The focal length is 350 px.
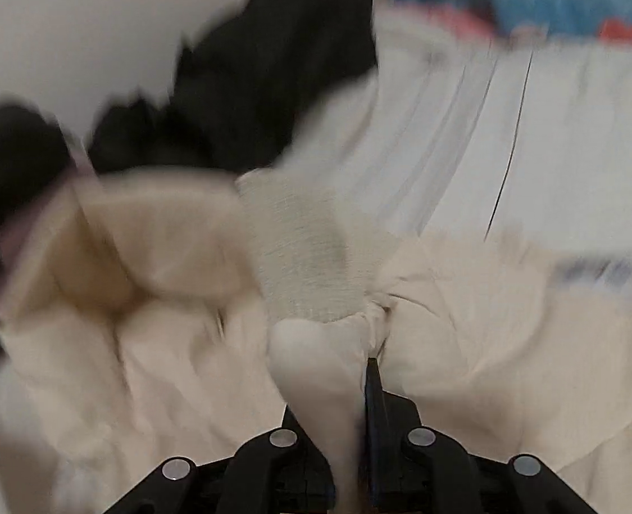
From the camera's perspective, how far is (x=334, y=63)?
0.422 meters

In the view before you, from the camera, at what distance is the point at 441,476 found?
0.061 m

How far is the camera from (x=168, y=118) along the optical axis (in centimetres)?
33.6

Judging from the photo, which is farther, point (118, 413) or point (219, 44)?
point (219, 44)

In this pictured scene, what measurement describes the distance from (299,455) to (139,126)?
414mm

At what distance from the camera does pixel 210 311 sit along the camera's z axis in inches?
10.81

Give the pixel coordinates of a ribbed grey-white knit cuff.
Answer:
(300, 260)

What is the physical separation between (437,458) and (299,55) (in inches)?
17.51

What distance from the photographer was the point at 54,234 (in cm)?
24.4

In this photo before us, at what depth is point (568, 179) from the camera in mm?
230

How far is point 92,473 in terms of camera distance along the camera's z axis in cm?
17.8

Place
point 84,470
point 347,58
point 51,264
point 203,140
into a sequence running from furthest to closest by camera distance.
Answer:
point 347,58
point 203,140
point 51,264
point 84,470

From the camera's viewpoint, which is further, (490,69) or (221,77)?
(490,69)

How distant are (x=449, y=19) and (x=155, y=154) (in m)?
0.600

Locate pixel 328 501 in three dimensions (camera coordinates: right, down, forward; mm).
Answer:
(2, 55, 64)

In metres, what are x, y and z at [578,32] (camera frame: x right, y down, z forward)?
(0.470, -0.439, 0.402)

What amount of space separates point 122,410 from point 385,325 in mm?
208

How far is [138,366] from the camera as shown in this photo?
247mm
